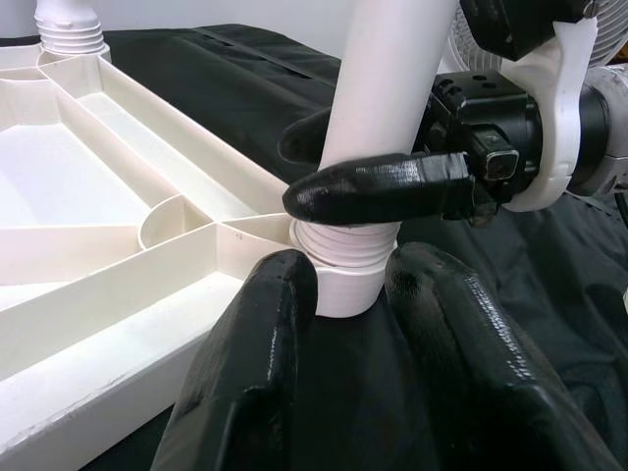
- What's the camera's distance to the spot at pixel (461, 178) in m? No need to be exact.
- 0.14 meters.
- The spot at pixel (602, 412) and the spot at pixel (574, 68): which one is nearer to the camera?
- The spot at pixel (574, 68).
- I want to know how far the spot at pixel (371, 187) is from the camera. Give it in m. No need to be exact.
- 0.14 meters.
